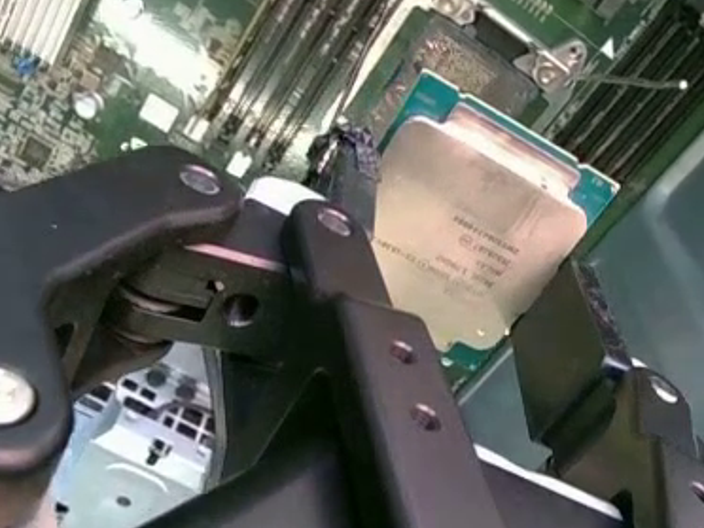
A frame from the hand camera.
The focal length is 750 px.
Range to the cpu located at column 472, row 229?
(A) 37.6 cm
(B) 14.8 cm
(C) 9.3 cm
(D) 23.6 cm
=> (B)
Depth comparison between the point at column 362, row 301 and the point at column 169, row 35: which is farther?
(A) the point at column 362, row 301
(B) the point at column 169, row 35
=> (B)
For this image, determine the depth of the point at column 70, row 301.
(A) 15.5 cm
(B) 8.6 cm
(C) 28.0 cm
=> (B)
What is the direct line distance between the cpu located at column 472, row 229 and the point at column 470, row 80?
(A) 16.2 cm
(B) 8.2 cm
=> (A)
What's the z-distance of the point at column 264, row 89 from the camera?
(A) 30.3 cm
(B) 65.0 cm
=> (A)
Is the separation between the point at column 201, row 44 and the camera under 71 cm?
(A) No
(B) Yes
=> (B)
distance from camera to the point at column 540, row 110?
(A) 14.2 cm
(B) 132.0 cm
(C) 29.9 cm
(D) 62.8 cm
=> (C)
